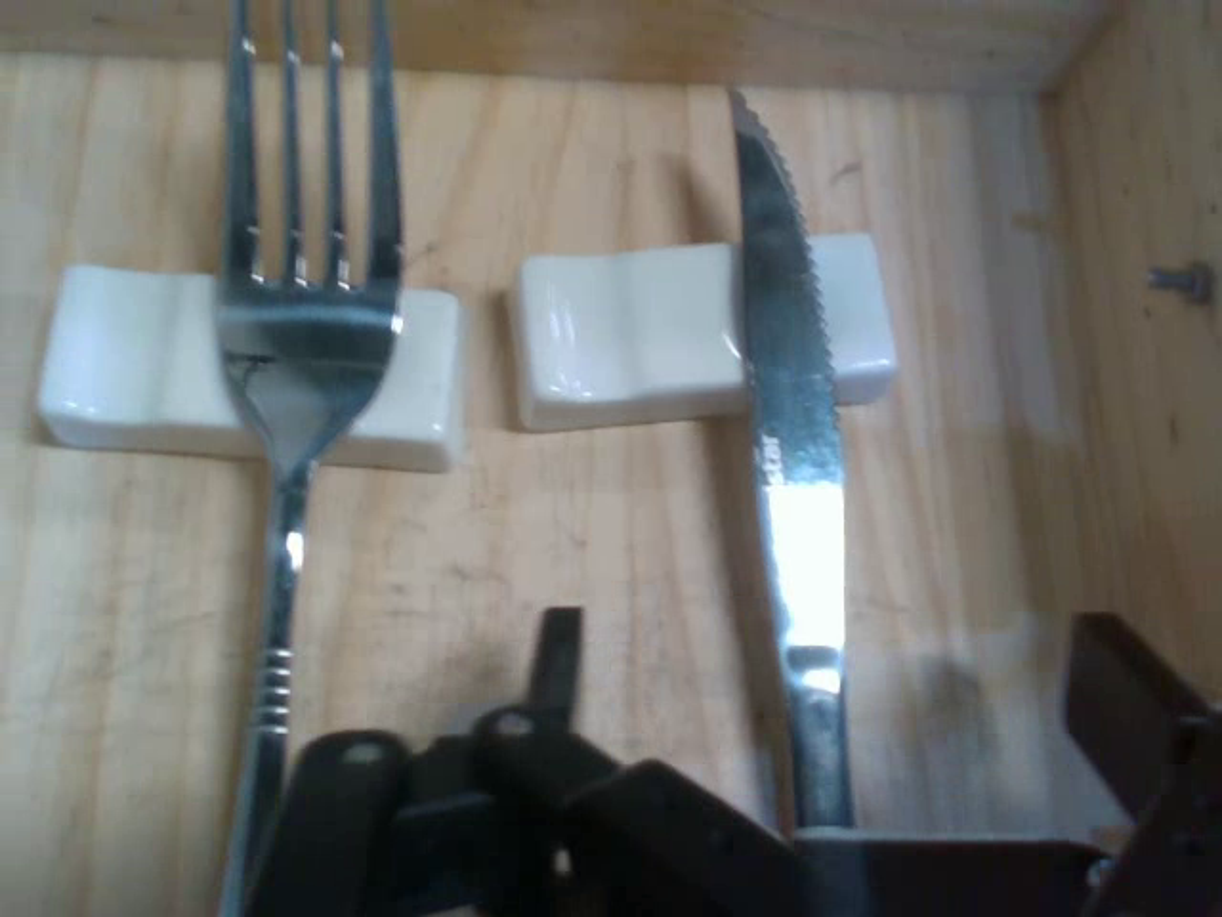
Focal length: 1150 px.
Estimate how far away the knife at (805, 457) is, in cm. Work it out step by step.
True size ≈ 1.7 cm
Edges: (755, 462), (841, 455)
Size in the image = sqrt((841 - 755)^2 + (462 - 455)^2) = 86 px
Distance from the camera = focal length * true size / size in the image = 1150 * 1.7 / 86 = 22.7 cm
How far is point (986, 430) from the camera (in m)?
0.24
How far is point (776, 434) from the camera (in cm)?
22.2
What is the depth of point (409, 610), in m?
0.22
